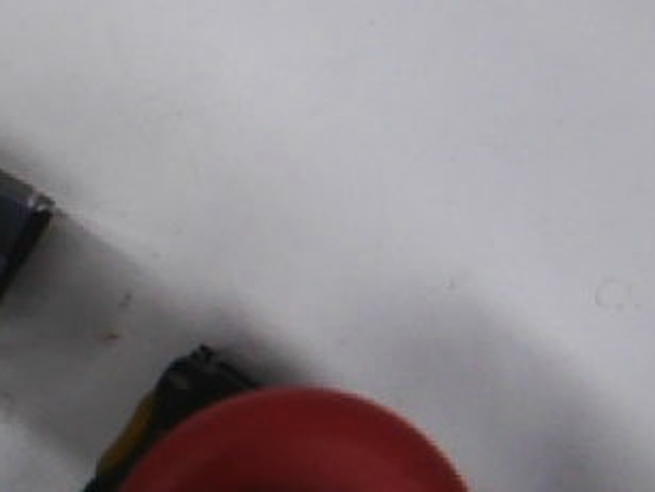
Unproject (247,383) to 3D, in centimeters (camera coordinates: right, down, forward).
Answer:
(-1.1, 1.9, 14.7)

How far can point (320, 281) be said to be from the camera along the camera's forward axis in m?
0.178

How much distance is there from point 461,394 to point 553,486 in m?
0.022

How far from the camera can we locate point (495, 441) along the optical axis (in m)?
0.180

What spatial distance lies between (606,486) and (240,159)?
0.277 feet

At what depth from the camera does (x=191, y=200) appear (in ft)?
0.576

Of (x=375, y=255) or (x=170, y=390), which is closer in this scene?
(x=170, y=390)

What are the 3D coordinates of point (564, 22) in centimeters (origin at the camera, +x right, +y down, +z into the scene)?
(4.3, -4.0, 18.8)

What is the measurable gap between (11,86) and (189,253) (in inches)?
1.57

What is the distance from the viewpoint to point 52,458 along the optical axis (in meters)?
0.170

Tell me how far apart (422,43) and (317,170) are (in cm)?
2.9

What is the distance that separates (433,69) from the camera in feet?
0.603

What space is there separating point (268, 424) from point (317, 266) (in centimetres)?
7.9

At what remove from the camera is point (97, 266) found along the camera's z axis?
0.173 meters

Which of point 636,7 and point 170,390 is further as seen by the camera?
point 636,7

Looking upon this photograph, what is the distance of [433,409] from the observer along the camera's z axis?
179 mm

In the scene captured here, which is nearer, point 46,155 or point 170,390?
point 170,390

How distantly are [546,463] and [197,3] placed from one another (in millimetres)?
99

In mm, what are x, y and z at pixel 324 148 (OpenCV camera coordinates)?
(-1, -17, 180)

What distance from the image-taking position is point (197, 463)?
0.325ft

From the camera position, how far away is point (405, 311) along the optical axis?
0.590ft
